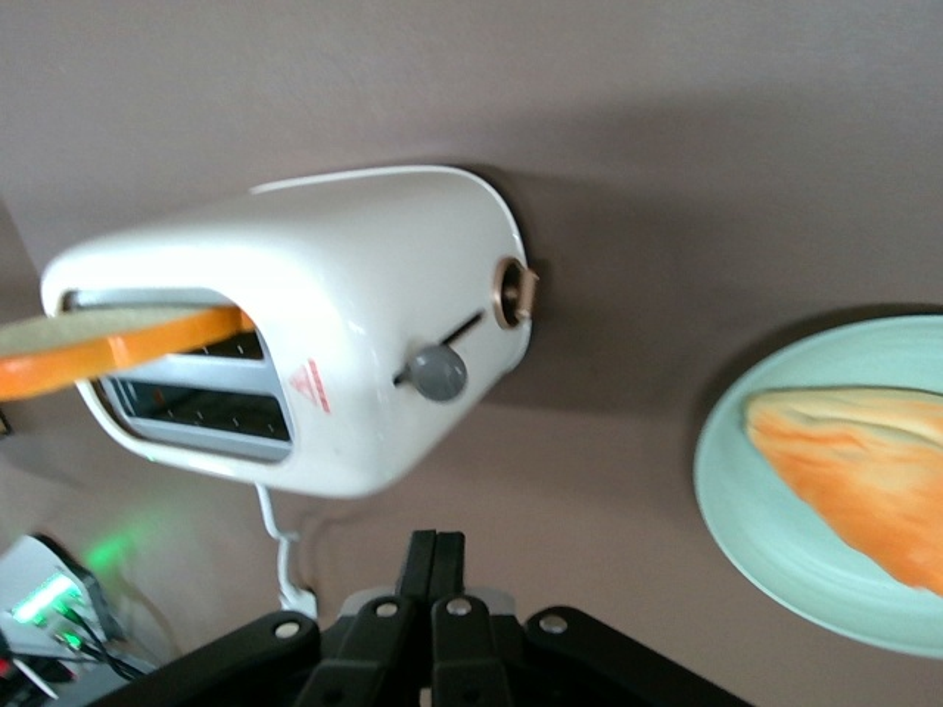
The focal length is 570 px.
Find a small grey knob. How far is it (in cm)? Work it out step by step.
Pixel: (436, 368)
Endpoints: (417, 352), (459, 394)
Span in pixels = √((459 - 417)² + (394 - 352)²) = 59 px
True span ≈ 2.3 cm
Distance = focal length × true span / span in pixels = 570 × 2.3 / 59 = 22.2 cm
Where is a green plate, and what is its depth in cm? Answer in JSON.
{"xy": [763, 529], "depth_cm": 33.6}
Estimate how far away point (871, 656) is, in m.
0.351
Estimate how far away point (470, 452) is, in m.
0.429
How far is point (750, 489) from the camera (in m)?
0.329
